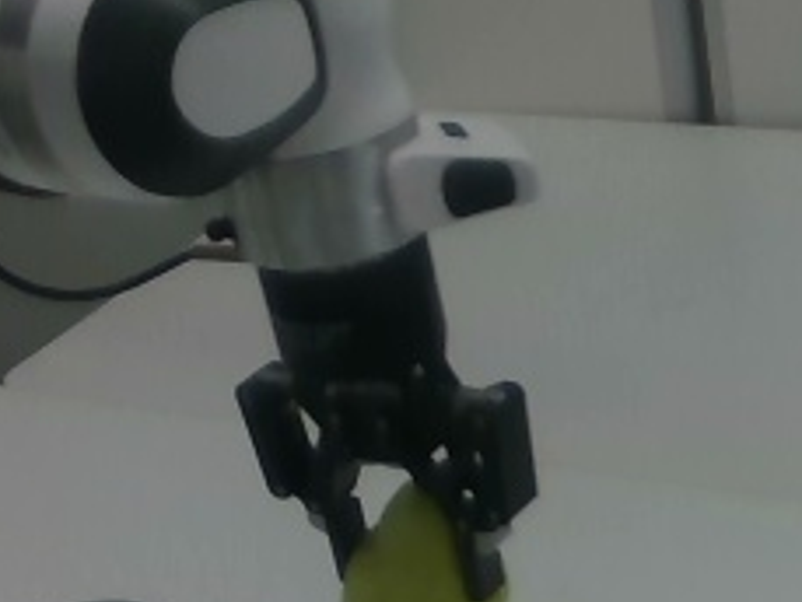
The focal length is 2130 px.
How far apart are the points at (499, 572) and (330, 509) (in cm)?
8.6
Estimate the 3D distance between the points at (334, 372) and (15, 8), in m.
0.20
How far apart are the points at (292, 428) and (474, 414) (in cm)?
11.8
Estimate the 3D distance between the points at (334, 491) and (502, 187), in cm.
17.3
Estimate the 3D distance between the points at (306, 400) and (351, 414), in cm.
2.5
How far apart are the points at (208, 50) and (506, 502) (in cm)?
24.6
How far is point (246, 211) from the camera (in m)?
0.87
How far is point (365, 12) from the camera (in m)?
0.84
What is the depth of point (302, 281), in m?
0.89
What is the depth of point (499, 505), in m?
0.93
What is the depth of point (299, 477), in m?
0.99
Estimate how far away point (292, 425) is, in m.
0.98
